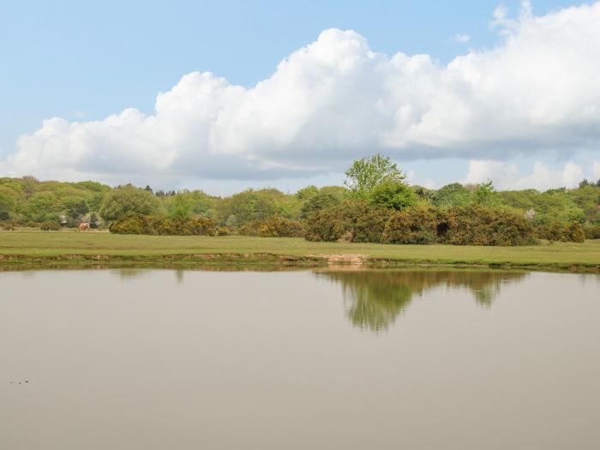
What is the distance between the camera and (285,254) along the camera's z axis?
1640 inches

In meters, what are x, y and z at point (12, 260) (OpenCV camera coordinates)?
(-15.65, 1.91, 36.53)

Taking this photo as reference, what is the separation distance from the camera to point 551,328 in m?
17.0

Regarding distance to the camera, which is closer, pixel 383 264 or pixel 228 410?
pixel 228 410

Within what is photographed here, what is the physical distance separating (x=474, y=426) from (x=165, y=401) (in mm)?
4729

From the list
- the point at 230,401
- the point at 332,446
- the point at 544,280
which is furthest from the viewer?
the point at 544,280

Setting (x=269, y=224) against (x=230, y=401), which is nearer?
(x=230, y=401)

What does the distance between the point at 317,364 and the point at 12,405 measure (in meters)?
5.39

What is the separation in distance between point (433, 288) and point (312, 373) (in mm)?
14957

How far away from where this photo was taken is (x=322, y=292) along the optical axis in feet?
78.8

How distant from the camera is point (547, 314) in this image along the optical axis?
63.9 ft

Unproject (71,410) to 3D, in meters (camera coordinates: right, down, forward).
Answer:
(-3.45, 2.80, 10.15)

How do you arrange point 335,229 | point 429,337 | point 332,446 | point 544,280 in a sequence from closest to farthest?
point 332,446 → point 429,337 → point 544,280 → point 335,229

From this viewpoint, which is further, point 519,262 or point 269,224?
point 269,224

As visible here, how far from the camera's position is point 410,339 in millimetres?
15305

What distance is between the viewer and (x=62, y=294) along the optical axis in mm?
22250

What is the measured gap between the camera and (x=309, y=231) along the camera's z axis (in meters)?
59.9

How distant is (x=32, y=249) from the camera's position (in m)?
41.4

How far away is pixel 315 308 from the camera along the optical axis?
20.0 metres

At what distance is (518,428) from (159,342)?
26.2 feet

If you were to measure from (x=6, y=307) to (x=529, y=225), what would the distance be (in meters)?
45.3

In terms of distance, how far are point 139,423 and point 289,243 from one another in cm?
4500

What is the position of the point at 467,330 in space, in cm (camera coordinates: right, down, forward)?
(414, 260, 1656)
